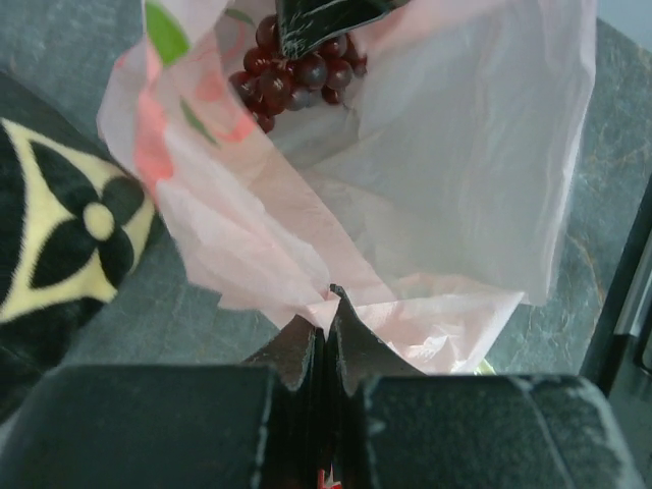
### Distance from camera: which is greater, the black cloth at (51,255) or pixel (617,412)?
pixel (617,412)

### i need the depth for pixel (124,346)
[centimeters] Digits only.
32.2

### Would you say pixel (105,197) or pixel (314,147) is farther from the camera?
pixel (314,147)

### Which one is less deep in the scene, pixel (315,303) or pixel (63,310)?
pixel (315,303)

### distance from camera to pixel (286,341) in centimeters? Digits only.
9.3

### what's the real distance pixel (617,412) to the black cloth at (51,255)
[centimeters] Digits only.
50.9

